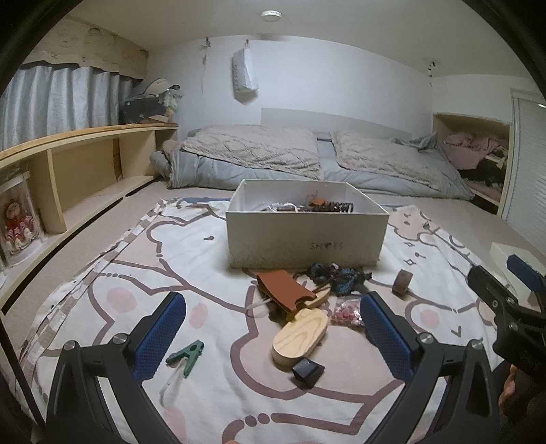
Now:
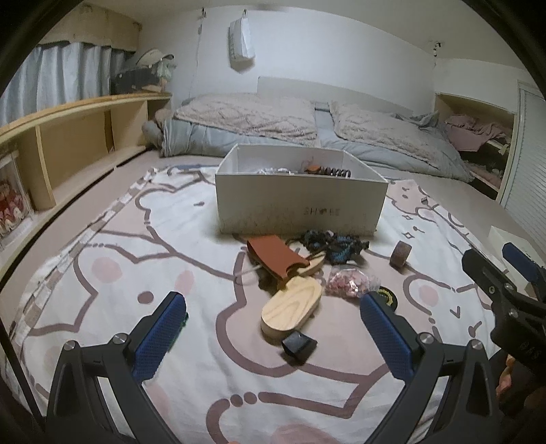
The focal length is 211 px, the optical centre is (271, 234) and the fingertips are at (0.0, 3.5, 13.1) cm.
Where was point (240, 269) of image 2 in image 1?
[250, 302]
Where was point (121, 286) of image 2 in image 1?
[137, 315]
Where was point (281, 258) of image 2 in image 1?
[289, 291]
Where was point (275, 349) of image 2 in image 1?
[286, 375]
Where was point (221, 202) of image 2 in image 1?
[232, 238]
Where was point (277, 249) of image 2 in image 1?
[285, 282]
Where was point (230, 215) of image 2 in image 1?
[240, 250]
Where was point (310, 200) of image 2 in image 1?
[315, 235]
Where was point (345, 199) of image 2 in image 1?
[348, 232]
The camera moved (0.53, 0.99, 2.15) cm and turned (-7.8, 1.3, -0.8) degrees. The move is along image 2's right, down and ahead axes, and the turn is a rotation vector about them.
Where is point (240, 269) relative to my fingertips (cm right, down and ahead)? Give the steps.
Match in image 1: (250, 302)
Lens distortion: small
Without the rotation = (250, 302) rotated by (7.8, -1.3, 0.8) degrees = (245, 271)
Disparity in x = 245 − 240 = 5 px, too small to triangulate
Depth ≈ 28.9 cm
Right of the camera = (x − centre x) × depth ÷ focal length = (240 − 271) × 28.9 ÷ 211 = -4.2 cm
Down from the camera = (y − centre y) × depth ÷ focal length = (269 − 234) × 28.9 ÷ 211 = 4.8 cm
Offset = (right, down, depth) − fingertips = (-4.2, 4.8, 28.9) − (0.0, 3.5, 13.1) = (-4.2, 1.3, 15.8) cm
Between the fingers? no
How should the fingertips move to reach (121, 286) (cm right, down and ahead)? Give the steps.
Match in image 1: (137, 315)
Lens distortion: too large to triangulate
Depth ≈ 22.2 cm
Right of the camera ≈ -19.9 cm
Down from the camera ≈ 6.9 cm
Offset = (right, down, depth) − fingertips = (-19.9, 6.9, 22.2) − (0.0, 3.5, 13.1) = (-19.9, 3.4, 9.1) cm
Between the fingers? no
